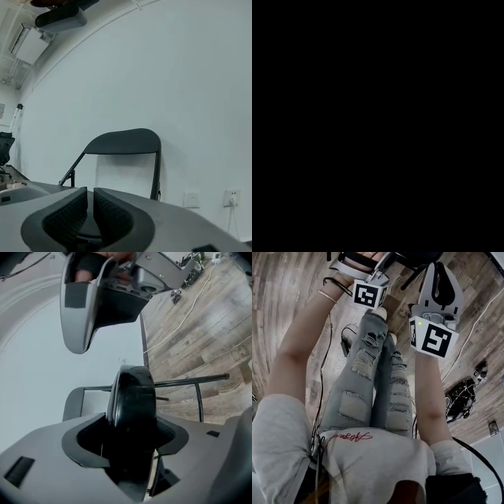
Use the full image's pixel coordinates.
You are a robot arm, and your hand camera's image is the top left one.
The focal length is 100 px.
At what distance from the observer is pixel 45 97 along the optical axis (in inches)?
55.50

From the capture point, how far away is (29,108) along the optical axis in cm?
173.4

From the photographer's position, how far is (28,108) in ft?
5.771

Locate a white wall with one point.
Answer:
(199, 81)

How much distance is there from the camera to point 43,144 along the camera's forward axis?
1206mm

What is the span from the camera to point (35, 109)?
1549mm

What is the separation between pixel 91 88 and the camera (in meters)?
0.985

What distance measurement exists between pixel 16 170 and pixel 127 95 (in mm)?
3476

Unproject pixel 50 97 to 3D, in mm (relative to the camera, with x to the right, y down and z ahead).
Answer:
(-1142, -480, 1331)

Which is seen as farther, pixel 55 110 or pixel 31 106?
pixel 31 106

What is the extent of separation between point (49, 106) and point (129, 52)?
52.31 inches

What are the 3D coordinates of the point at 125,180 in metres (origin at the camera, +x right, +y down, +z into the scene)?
(0.014, 0.364, 0.679)

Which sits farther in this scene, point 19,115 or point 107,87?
point 19,115

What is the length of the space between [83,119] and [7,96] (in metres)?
4.141

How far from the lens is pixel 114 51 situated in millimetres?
947

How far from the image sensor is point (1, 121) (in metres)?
1.938

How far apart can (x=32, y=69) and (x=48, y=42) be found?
1269mm

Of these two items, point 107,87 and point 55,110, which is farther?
point 55,110
